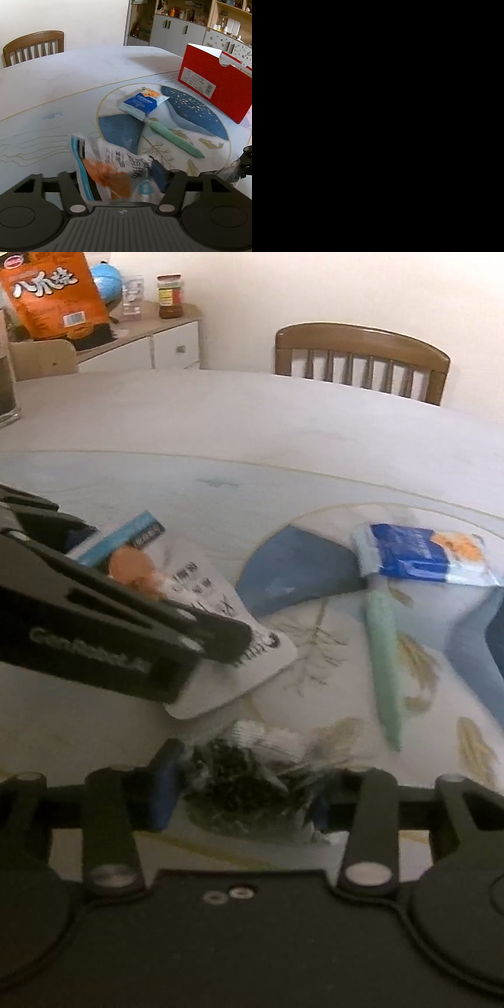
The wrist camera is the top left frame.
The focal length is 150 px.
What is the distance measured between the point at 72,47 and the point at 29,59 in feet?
1.178

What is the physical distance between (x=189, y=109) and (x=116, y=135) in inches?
6.63

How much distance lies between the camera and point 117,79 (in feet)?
1.096

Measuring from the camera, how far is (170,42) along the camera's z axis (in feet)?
6.921

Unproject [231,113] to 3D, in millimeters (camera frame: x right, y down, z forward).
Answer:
(246, -31, 287)

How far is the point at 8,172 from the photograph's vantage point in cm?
13.5

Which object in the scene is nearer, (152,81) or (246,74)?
(152,81)

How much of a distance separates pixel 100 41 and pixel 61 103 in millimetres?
1130

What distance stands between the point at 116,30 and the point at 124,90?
115.5cm

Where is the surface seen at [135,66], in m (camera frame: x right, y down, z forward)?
(0.027, -0.170, 0.412)

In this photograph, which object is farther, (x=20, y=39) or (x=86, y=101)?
(x=20, y=39)

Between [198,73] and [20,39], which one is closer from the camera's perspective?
[198,73]

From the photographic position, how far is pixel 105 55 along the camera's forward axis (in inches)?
17.92

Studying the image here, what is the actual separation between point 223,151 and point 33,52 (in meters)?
1.163

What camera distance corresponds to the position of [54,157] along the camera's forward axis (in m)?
0.165

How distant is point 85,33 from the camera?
1007 millimetres

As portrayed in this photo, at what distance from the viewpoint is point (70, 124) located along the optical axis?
0.211 m

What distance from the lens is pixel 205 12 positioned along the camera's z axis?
1623 mm

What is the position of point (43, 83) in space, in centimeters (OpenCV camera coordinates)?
(-18.1, -9.6, 29.0)

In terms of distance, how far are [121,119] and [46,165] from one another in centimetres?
12.9

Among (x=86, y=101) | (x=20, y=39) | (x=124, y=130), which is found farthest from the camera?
(x=20, y=39)

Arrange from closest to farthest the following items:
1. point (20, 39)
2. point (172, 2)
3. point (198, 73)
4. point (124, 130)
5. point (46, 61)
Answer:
point (124, 130) < point (198, 73) < point (46, 61) < point (20, 39) < point (172, 2)

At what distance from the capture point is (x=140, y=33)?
8.225 feet
